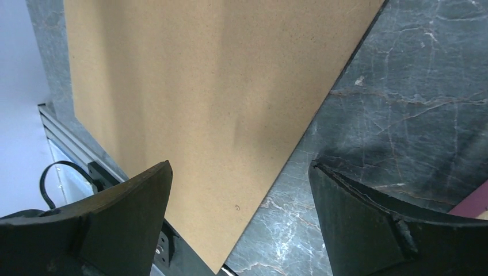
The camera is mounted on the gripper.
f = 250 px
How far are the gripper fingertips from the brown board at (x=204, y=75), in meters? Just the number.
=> 0.078
